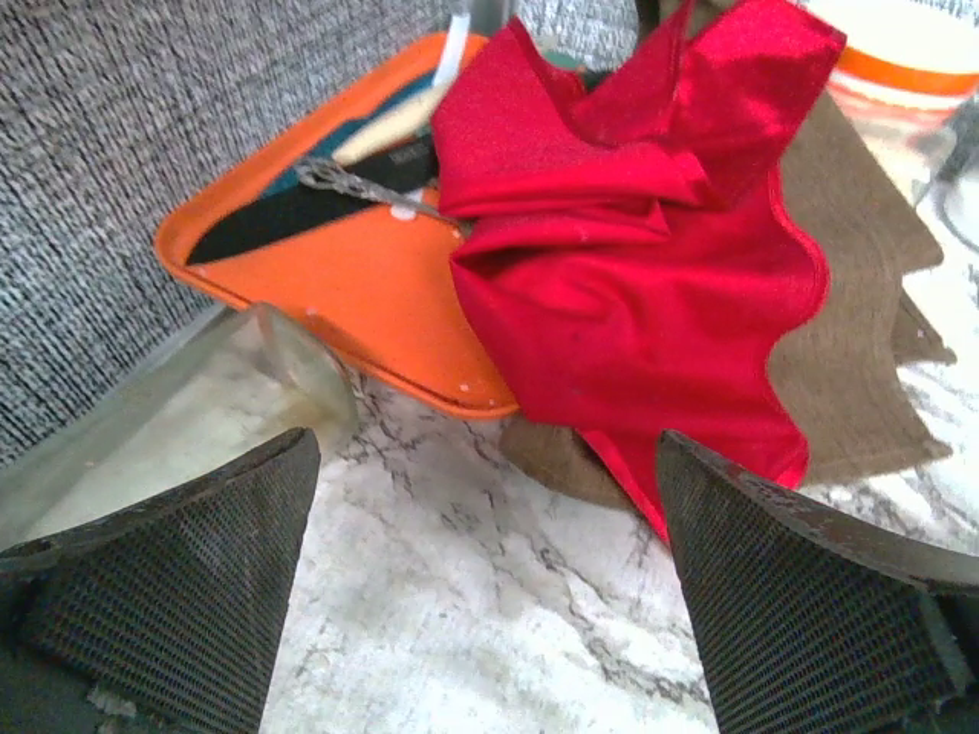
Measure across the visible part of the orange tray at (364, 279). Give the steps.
True size ≈ 14.0 cm
Opposite edges: (182, 281), (453, 228)
Apparent size = √((453 − 182)² + (281 − 228)²) = 276 px
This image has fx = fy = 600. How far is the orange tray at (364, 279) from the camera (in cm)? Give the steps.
Distance from the camera = focal length × true size / apparent size = 600 × 14.0 / 276 = 30.4 cm
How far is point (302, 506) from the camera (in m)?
0.141
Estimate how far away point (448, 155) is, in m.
0.308
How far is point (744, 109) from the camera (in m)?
0.333
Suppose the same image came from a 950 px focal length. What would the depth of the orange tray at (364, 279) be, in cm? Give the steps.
Distance from the camera = focal length × true size / apparent size = 950 × 14.0 / 276 = 48.2 cm
